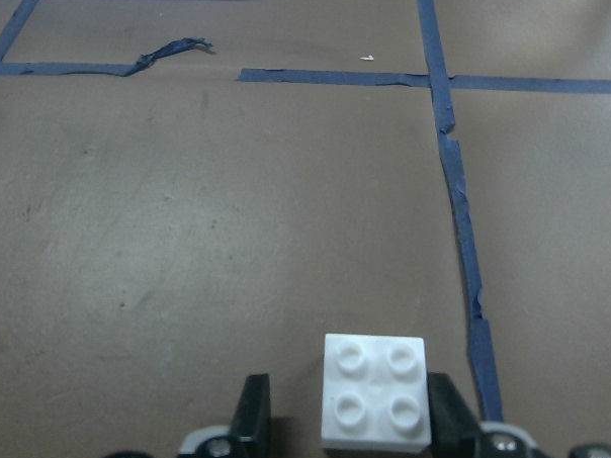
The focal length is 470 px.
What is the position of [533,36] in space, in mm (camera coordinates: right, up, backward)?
(130, 109, -265)

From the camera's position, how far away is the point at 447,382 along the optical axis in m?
0.146

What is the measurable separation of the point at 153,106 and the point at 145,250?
84 millimetres

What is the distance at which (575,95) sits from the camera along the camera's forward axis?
0.239m

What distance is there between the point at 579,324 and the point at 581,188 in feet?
0.218

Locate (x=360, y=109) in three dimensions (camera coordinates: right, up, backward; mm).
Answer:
(27, 60, -234)

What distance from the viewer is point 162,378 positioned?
0.164 m

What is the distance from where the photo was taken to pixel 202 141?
224 mm

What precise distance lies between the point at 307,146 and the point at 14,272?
0.437 ft

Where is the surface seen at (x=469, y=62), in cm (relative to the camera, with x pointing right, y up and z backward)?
(8.9, 9.0, -25.4)

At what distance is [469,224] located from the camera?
197 mm

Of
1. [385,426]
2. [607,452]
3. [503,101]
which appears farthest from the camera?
[503,101]

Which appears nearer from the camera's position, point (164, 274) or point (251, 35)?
point (164, 274)

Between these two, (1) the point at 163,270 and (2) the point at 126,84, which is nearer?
(1) the point at 163,270

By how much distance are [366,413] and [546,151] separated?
15.5 cm

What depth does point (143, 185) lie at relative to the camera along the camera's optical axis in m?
0.210

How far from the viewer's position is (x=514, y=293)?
0.590ft

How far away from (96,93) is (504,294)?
0.706 ft

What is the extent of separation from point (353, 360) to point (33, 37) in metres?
0.256

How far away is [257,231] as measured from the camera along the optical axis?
0.644 ft

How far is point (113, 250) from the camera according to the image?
0.192 meters

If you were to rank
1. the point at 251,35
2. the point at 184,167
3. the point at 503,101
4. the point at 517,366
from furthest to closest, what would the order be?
the point at 251,35, the point at 503,101, the point at 184,167, the point at 517,366

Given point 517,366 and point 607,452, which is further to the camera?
point 517,366
